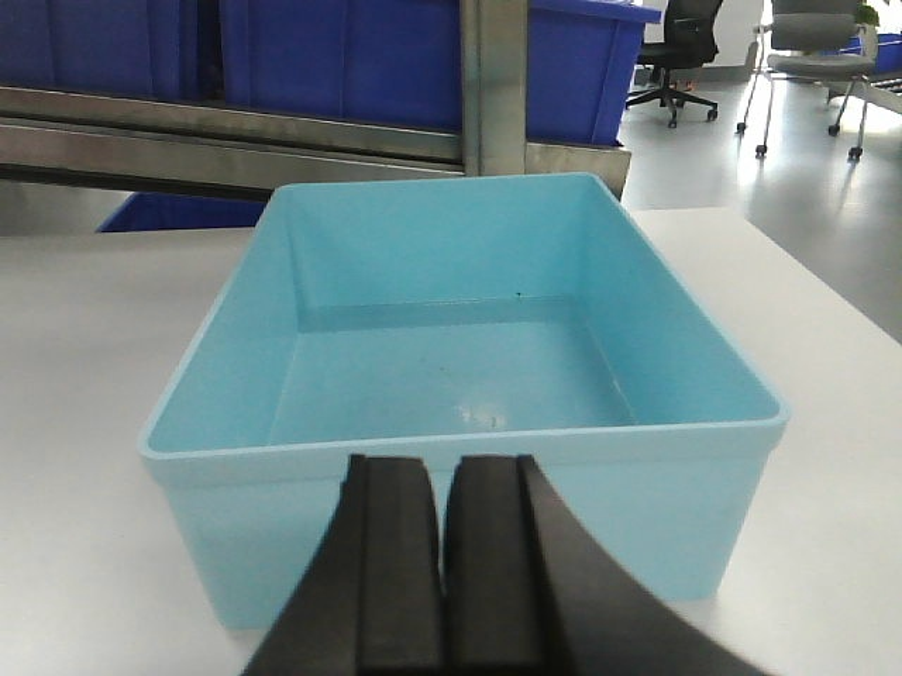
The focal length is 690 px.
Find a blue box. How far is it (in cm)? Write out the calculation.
Location: (634, 507)
Edge pixels: (153, 417), (756, 373)
Apparent size = √((756 − 153)² + (417 − 373)²) = 605 px
Actual size ≈ 24.5 cm
Depth = focal length × actual size ÷ apparent size = 690 × 24.5 ÷ 605 = 27.9 cm
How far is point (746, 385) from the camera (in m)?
0.294
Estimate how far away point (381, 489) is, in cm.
9.7
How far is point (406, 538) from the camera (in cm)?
8.8
